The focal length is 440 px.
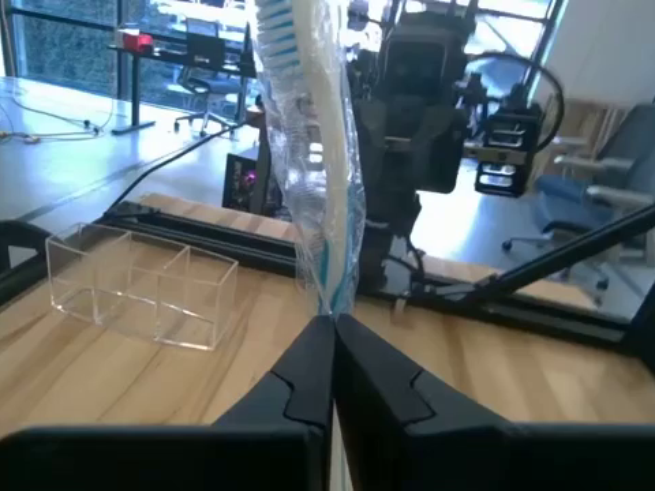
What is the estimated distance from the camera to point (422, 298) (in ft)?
1.94

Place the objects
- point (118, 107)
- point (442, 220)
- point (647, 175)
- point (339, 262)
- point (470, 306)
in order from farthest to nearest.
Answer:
point (118, 107) → point (442, 220) → point (647, 175) → point (470, 306) → point (339, 262)

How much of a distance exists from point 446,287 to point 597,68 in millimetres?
4127

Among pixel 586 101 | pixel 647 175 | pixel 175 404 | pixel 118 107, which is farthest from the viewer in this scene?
pixel 118 107

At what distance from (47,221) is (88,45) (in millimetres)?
2679

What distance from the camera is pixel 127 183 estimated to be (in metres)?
2.99

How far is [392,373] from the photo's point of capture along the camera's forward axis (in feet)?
0.24

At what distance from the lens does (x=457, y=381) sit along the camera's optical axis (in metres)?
0.47

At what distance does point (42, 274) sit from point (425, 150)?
43.7 cm

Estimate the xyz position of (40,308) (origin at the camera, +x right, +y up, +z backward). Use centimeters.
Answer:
(-29.9, -6.6, -43.6)

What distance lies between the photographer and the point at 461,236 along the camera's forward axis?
10.724 ft

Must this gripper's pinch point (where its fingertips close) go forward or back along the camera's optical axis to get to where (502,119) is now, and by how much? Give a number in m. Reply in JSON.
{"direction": "forward", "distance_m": 0.211}

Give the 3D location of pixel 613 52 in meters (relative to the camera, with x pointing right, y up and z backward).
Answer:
(2.336, 1.584, -3.786)

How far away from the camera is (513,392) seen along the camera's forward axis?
47.4 centimetres

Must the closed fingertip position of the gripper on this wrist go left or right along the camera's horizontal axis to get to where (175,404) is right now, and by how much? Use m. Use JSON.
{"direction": "left", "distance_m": 0.131}

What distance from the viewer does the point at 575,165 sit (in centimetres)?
264.0

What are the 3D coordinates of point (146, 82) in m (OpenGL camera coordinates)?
(-1.763, 1.589, -4.179)

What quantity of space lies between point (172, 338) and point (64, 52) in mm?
4886

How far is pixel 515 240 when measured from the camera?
3.24 m

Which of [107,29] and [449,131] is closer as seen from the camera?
[449,131]

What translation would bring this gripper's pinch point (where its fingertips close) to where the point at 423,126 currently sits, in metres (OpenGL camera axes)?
(0.068, 0.107, -0.219)

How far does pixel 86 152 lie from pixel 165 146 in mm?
705

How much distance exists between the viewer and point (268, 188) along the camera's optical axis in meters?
2.09

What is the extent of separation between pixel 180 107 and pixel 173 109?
0.274 ft

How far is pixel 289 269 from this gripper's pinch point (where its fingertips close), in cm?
49.4

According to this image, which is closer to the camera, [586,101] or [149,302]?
[149,302]

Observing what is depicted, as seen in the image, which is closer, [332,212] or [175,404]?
[332,212]
